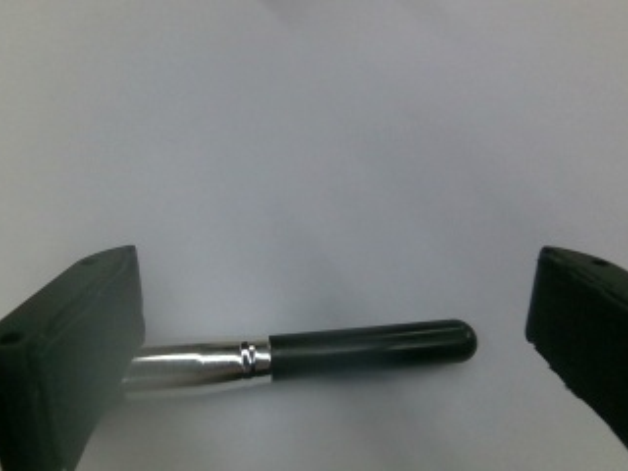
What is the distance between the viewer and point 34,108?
0.656 feet

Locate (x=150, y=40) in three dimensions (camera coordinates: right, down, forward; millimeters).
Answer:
(-87, -104, 222)

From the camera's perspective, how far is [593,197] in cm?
20.7

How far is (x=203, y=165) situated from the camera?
0.644 feet

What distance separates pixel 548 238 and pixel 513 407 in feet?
0.253

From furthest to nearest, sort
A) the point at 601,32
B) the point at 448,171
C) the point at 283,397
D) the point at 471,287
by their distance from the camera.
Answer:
the point at 601,32 → the point at 448,171 → the point at 471,287 → the point at 283,397

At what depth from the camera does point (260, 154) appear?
201 millimetres

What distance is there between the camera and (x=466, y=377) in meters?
0.170

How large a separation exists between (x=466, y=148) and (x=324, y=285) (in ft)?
0.330

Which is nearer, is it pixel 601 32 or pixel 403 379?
pixel 403 379

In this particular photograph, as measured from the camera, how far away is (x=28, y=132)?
0.639ft

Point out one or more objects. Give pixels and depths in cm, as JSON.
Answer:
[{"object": "black-handled brush", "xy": [352, 348], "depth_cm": 15.6}]

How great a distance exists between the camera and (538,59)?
23.9 centimetres

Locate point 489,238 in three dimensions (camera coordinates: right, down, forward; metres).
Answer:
(0.078, 0.001, 0.194)

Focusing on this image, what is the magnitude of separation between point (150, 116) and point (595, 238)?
0.217 m

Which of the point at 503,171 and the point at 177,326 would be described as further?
the point at 503,171

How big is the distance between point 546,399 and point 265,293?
0.387 feet

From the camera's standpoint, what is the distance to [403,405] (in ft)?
0.537
